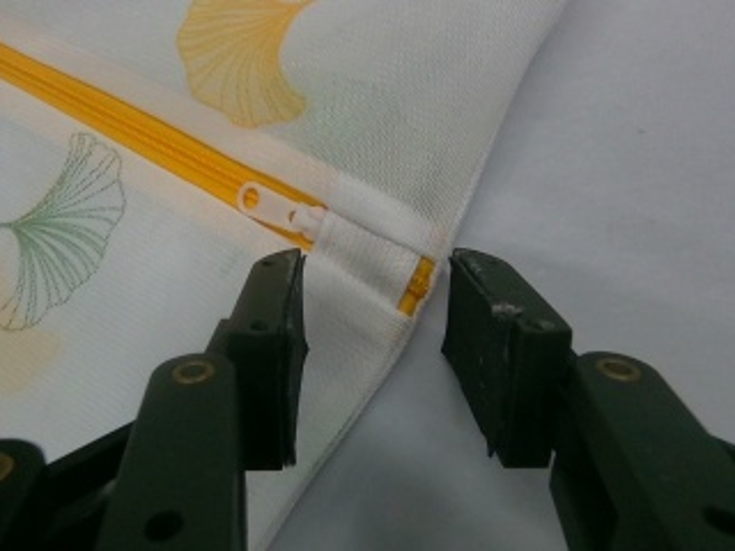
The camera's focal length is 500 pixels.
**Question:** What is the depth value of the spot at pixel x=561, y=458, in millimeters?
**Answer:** Roughly 72 mm.

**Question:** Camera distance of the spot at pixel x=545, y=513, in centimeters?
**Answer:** Roughly 10.4 cm.

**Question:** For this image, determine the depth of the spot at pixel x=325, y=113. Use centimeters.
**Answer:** Roughly 12.4 cm.

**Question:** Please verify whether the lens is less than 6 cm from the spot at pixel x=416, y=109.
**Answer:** No.

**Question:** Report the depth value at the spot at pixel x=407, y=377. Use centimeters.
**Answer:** Roughly 10.1 cm.

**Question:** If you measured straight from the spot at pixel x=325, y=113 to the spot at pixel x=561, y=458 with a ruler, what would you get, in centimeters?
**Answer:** Roughly 9.2 cm.

